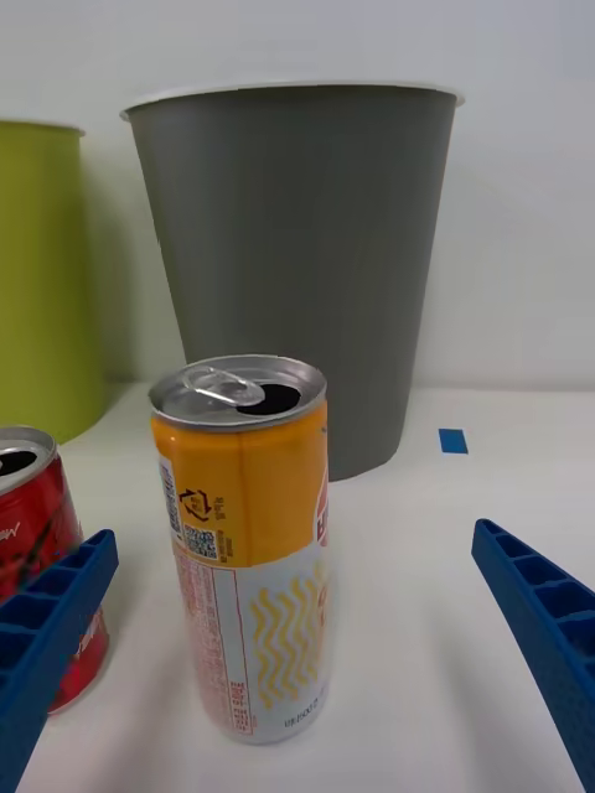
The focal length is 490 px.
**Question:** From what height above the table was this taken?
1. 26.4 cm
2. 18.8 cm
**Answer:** 2. 18.8 cm

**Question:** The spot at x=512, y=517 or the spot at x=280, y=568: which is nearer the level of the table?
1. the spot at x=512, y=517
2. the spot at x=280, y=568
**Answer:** 1. the spot at x=512, y=517

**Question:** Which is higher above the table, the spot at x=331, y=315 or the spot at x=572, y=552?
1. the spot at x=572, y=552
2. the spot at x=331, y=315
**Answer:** 2. the spot at x=331, y=315

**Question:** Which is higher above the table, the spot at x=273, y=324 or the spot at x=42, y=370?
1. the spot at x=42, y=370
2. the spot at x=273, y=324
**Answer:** 2. the spot at x=273, y=324

